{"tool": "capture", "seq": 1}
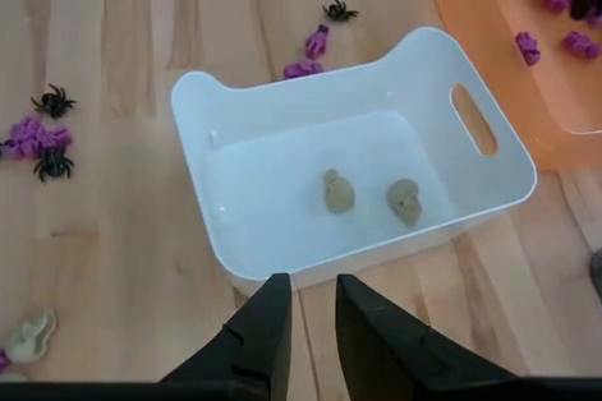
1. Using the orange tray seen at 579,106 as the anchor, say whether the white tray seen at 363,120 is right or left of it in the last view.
left
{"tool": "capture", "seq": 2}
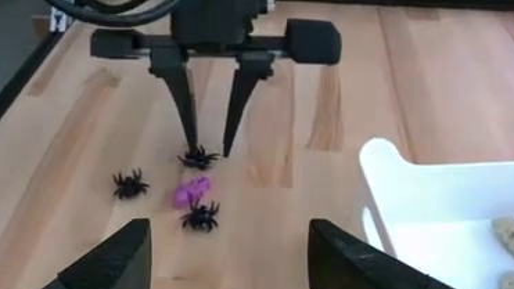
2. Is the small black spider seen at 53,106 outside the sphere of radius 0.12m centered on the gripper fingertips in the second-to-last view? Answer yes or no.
Yes
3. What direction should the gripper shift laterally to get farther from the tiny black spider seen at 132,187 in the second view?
right
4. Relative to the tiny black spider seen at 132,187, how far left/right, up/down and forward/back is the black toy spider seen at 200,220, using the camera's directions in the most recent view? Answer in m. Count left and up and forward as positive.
[-0.053, -0.023, -0.025]
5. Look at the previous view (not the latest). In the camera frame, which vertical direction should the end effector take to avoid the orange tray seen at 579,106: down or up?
down
